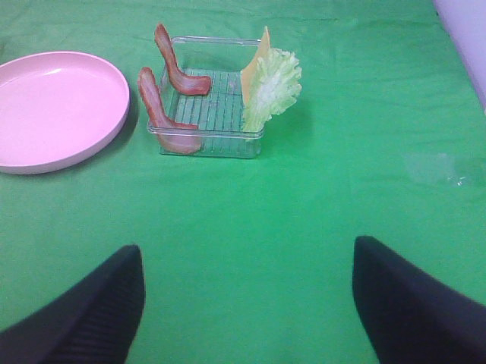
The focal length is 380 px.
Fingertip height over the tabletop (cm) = 23.6
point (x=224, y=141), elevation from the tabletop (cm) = 3.1
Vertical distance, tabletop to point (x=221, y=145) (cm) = 2.3
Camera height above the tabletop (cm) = 34.9
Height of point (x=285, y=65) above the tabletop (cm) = 8.7
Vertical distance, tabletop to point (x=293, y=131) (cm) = 0.0
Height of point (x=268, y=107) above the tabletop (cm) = 6.3
